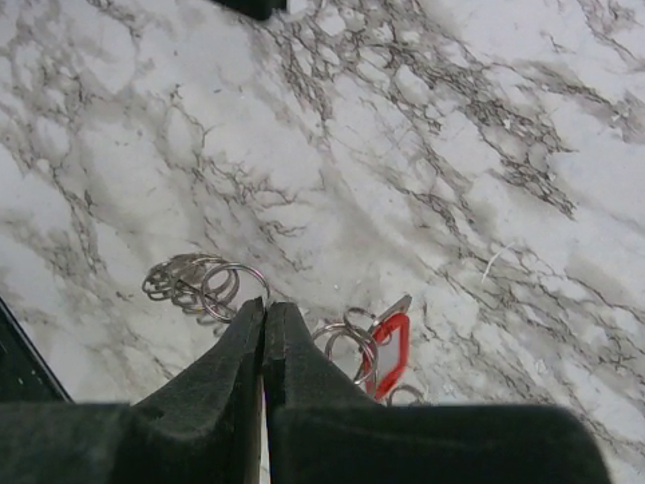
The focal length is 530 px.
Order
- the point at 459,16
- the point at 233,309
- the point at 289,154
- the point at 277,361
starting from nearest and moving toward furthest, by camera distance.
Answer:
1. the point at 277,361
2. the point at 233,309
3. the point at 289,154
4. the point at 459,16

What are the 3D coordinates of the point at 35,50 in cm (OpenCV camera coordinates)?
(-26.0, -17.4, 46.0)

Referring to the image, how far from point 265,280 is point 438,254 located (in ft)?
0.435

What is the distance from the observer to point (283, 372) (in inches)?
3.60

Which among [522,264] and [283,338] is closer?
[283,338]

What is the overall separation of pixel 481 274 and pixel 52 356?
0.330m

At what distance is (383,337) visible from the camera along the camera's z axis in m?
0.389

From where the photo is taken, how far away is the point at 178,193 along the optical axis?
421mm

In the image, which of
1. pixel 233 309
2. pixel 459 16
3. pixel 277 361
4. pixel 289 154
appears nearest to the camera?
pixel 277 361

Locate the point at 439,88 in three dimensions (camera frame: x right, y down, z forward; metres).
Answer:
(0.097, -0.128, 0.445)

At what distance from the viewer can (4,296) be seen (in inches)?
15.73

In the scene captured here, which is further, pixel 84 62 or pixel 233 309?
pixel 84 62

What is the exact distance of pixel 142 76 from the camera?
0.451 meters

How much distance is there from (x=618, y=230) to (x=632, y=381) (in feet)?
0.366

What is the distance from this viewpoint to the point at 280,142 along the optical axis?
1.419 feet

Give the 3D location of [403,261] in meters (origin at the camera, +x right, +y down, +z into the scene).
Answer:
(0.061, 0.015, 0.405)

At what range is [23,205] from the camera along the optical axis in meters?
0.420

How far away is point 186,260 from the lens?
0.406m

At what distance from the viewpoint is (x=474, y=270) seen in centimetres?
40.3

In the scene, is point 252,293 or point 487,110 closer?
point 252,293

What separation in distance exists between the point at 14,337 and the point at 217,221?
18.1cm

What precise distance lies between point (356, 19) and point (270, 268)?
0.234 meters

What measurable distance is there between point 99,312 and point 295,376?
350 millimetres
